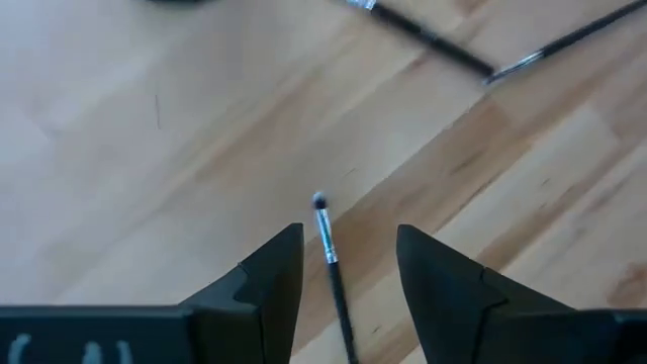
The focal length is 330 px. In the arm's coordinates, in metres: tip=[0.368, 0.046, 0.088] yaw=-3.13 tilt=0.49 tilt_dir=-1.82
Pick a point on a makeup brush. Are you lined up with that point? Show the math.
Makeup brush: pixel (319, 202)
Going straight down, the gripper lands at: (325, 236)
Offset right in the picture ≈ -0.004 m
Offset up in the picture ≈ 0.019 m
Picture right, in the arm's axes = (cos(yaw), sin(yaw)) = (cos(-3.13), sin(-3.13)) = (-1.000, -0.012)
Picture up, in the arm's axes = (-sin(yaw), cos(yaw)) = (0.012, -1.000)
Move = offset right * picture right + offset up * picture up = -0.004 * (-1.000, -0.012) + 0.019 * (0.012, -1.000) = (0.004, -0.019) m
Target = tip + move = (0.368, 0.046) + (0.004, -0.019) = (0.372, 0.027) m
Length of the move = sqrt(0.004^2 + (-0.019)^2) = 0.019 m
Lined up (within 0.02 m)? 0.019 < 0.02, so yes
